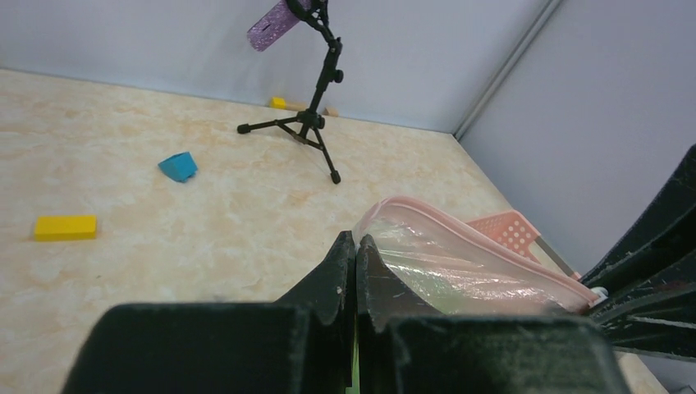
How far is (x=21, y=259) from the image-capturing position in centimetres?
34.4

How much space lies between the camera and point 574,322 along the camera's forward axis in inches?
1.35

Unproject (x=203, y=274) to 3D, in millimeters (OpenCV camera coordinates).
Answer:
(-174, 90, 411)

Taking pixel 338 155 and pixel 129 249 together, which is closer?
pixel 129 249

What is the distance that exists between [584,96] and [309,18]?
0.622 meters

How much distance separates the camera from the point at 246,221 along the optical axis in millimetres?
492

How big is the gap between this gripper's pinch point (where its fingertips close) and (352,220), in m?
0.432

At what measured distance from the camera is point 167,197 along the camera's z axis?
464mm

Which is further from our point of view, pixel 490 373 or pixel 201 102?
pixel 201 102

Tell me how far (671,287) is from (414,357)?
0.655ft

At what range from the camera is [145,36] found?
1.879 ft

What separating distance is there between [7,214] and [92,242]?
8.5 cm

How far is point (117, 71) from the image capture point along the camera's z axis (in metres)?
0.594

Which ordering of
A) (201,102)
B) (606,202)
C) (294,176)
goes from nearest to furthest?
(294,176), (201,102), (606,202)

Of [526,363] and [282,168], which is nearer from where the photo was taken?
[526,363]

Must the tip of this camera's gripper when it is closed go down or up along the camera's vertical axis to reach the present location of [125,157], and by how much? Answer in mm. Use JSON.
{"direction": "up", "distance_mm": 74}

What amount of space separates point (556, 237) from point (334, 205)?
554mm

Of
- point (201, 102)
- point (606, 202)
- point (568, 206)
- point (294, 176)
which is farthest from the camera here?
point (568, 206)

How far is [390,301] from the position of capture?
82 mm

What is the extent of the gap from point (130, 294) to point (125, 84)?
418 mm

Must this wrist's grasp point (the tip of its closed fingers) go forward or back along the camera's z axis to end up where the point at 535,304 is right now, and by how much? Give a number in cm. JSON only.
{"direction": "forward", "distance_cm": 4.2}

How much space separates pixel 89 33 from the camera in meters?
0.541

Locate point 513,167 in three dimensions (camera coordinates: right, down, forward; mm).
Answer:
(409, -77, 905)

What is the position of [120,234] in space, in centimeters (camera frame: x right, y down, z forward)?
(-26.8, 4.3, 40.3)

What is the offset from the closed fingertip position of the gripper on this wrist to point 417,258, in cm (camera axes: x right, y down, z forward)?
(3.2, 1.2, 3.0)

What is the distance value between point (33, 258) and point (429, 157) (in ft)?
2.382

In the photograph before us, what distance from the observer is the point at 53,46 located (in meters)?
0.536
